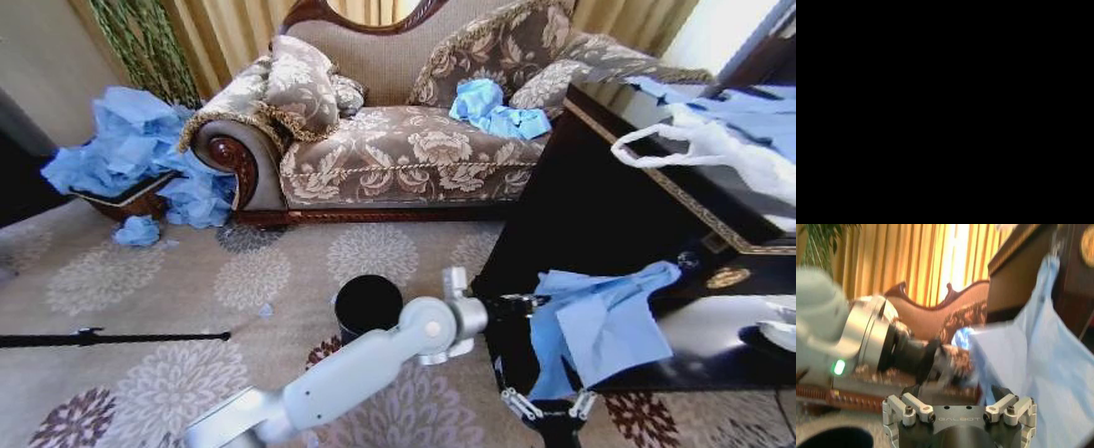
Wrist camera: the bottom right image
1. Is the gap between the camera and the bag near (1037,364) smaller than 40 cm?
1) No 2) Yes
2
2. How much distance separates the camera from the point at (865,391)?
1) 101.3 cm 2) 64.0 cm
1
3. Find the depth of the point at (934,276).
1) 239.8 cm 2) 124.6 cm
1
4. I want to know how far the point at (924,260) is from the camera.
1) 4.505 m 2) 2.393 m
2
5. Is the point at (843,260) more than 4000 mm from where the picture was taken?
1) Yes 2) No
2
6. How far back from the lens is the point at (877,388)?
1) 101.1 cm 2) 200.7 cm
1
